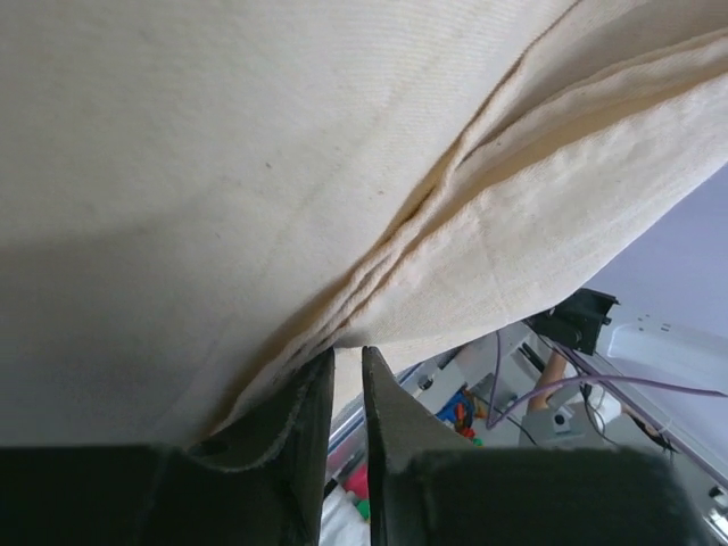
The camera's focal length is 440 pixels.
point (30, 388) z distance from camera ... 6.5 cm
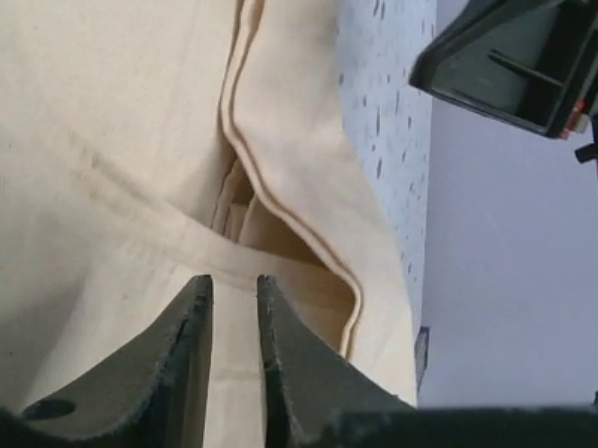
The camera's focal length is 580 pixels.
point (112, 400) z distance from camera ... 7.4 cm
